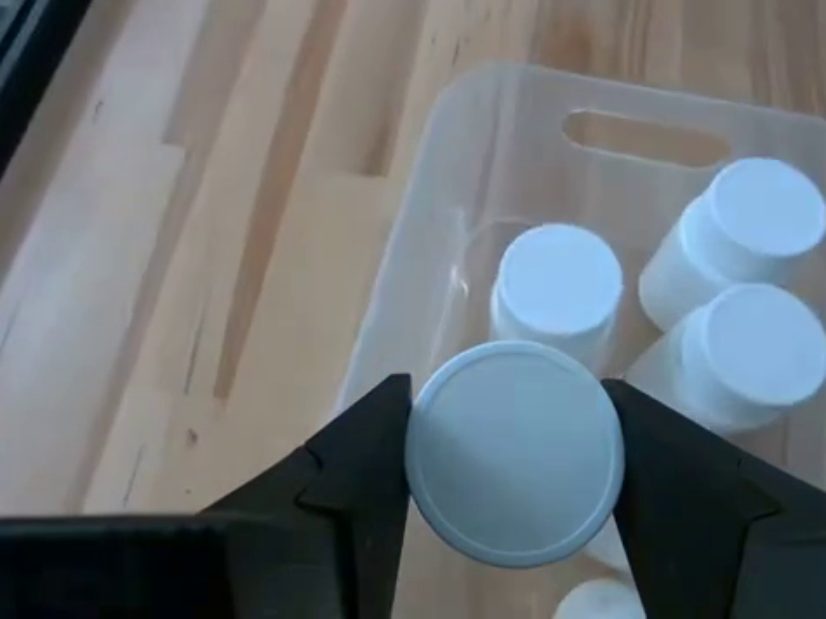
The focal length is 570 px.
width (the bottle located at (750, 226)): 35 millimeters
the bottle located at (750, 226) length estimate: 73 millimeters
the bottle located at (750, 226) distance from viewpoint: 167 millimeters
